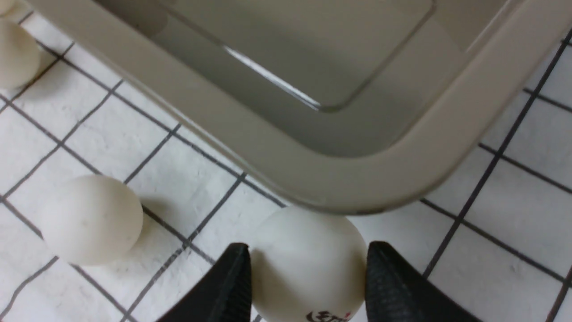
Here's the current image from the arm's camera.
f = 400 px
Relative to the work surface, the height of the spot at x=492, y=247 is 0 cm.
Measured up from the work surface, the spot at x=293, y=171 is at 9 cm.
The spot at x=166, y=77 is 9 cm above the work surface.
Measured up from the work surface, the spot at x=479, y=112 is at 9 cm.
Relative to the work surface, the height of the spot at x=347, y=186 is 9 cm.
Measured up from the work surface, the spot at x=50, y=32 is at 0 cm.
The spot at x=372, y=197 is 9 cm above the work surface.
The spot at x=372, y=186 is 9 cm above the work surface.
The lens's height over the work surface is 18 cm.
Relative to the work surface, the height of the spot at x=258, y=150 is 9 cm.
